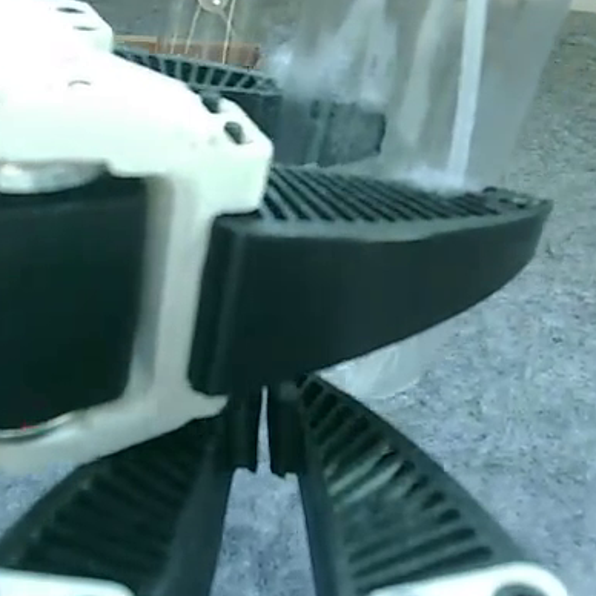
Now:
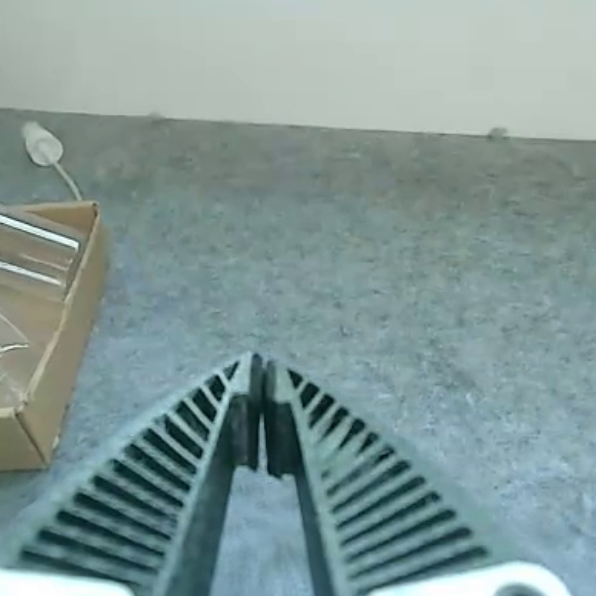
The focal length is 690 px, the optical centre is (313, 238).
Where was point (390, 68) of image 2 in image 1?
out of view
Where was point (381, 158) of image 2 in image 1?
out of view
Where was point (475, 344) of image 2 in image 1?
out of view
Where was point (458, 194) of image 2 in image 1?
out of view
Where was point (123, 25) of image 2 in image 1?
out of view
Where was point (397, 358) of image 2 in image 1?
out of view
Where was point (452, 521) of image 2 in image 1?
on the gripper
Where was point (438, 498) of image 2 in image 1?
on the gripper
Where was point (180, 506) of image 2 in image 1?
on the gripper
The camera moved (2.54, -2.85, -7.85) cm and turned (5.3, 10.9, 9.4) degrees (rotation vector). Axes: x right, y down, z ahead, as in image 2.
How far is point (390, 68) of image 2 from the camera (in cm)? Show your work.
Same point in image 1: out of view, so can't triangulate
Estimated depth: about 48.5 cm
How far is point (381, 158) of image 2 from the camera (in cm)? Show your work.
Same point in image 1: out of view, so can't triangulate
Estimated depth: about 49.1 cm
